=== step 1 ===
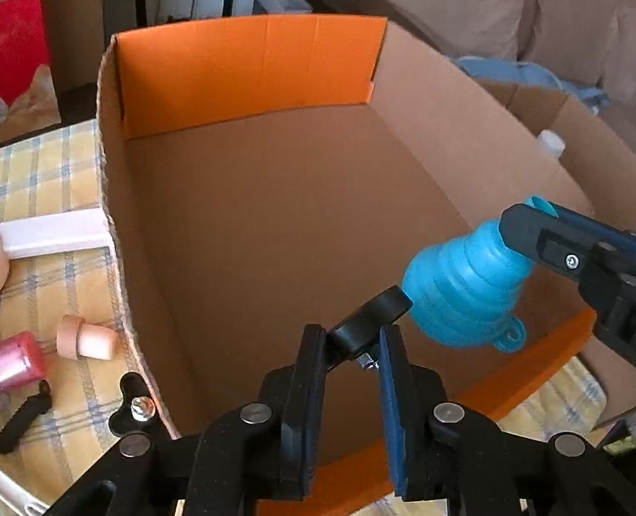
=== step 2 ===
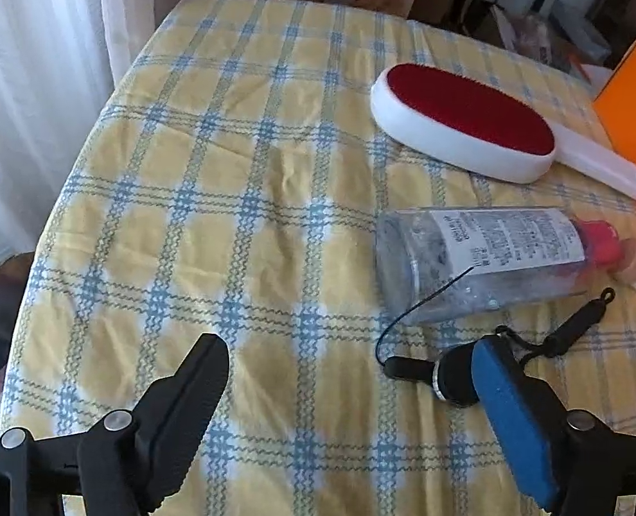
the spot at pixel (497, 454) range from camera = 0.128 meters
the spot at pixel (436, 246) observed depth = 0.132 meters
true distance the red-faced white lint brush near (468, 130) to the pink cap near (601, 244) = 0.085 meters
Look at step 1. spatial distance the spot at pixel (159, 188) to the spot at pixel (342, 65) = 0.191 meters
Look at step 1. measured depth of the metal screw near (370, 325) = 0.119 meters
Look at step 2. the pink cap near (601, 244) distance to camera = 0.152 meters
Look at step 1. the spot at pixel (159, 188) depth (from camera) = 0.266 meters
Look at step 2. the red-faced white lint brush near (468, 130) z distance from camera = 0.173 meters
